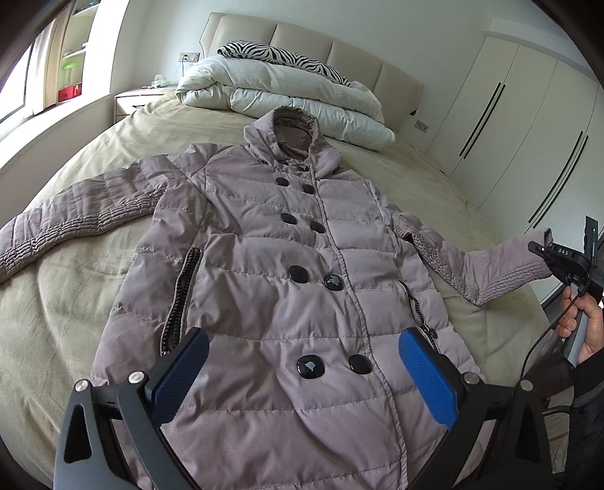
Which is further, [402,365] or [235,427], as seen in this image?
[402,365]

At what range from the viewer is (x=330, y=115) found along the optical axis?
2.638 feet

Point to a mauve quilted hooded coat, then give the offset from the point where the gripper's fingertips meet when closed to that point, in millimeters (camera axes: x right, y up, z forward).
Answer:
(302, 264), offset (0, 29, 163)

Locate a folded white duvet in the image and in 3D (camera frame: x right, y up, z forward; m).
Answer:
(286, 94), at (-0.062, 0.662, 0.749)

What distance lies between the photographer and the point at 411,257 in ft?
1.33

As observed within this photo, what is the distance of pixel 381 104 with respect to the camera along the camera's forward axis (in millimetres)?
1549

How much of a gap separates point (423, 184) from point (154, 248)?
99.1 centimetres

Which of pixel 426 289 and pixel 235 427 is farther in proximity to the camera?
pixel 426 289

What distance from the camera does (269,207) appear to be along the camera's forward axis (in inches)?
13.93

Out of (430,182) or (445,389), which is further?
(430,182)

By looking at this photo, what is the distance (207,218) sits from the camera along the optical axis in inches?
11.20

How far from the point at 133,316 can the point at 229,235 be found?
0.512ft

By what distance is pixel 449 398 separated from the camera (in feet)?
0.18

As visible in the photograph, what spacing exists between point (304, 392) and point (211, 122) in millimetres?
769

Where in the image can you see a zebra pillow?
(279, 56)

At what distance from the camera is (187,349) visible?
0.09m

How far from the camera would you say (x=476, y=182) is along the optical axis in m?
1.54

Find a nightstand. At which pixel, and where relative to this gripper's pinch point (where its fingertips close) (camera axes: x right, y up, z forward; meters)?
(139, 100), offset (-1.126, 1.138, 0.870)

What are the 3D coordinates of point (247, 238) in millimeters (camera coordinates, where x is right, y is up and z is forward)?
(-71, 28, 296)

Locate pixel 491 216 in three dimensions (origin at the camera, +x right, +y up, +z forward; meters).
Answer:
(1.574, 0.360, 1.421)

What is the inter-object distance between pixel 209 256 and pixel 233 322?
0.260ft
